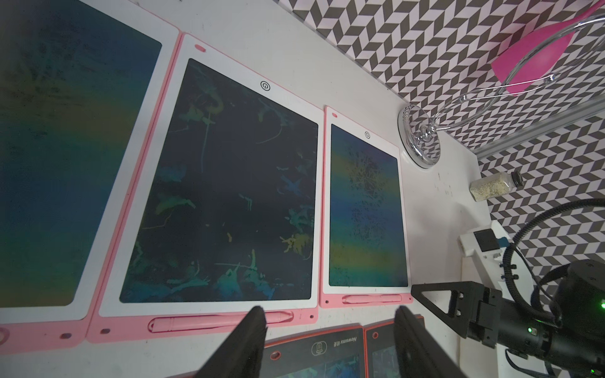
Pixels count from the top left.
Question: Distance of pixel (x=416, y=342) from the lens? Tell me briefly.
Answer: Estimated at 2.8 inches.

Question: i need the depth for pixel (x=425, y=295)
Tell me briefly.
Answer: Approximately 13.9 inches.

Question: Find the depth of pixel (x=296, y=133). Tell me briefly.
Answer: 12.0 inches or so.

